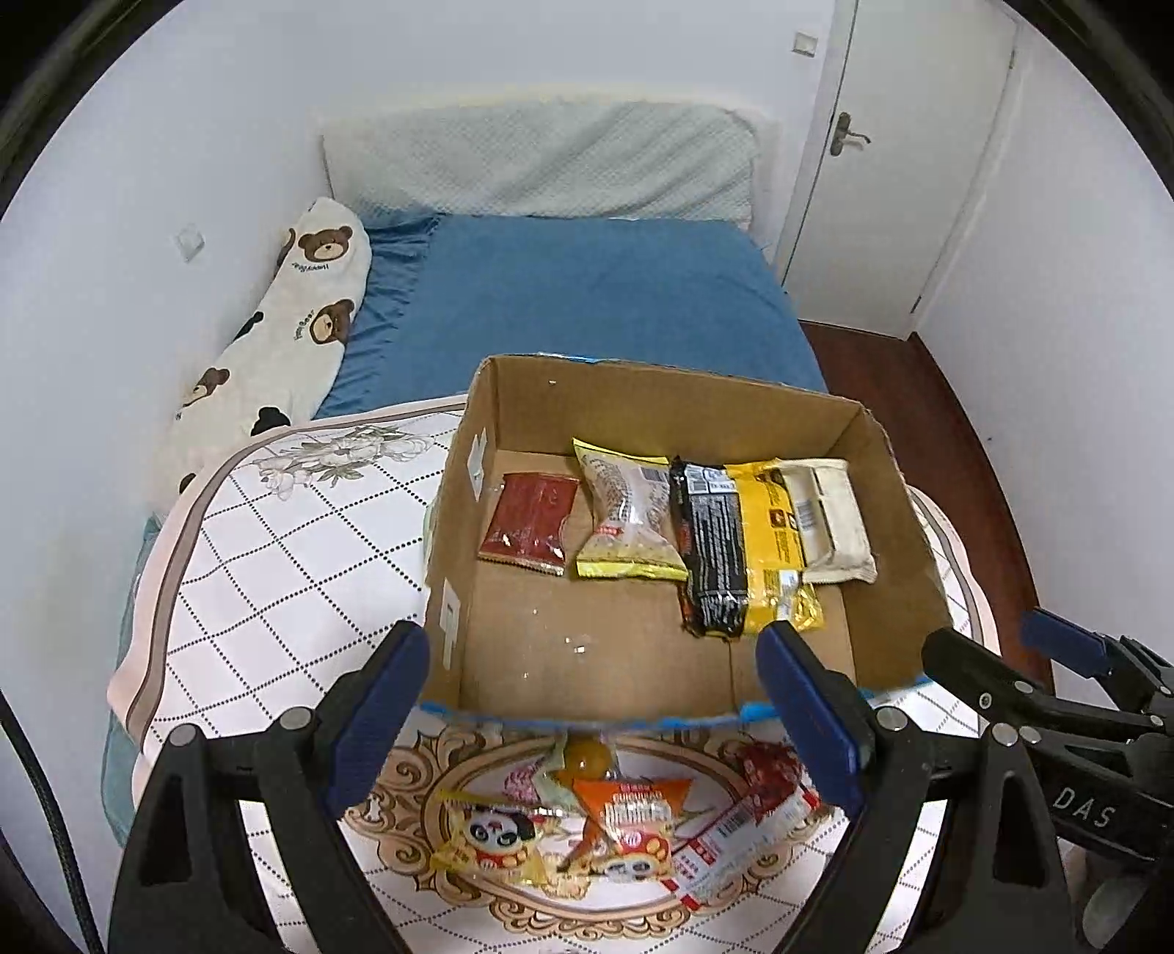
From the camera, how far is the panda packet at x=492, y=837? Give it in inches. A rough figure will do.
Its depth is about 9 in.
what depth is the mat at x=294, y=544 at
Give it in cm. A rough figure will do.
Its depth is about 31 cm.
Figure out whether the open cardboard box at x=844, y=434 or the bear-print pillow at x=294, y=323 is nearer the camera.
The open cardboard box is in front.
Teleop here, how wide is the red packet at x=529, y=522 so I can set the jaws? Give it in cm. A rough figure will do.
6 cm, roughly.
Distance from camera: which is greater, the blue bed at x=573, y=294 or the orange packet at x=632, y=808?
The blue bed sits farther back.
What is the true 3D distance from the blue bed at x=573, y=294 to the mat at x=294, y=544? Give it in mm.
approx 905 mm
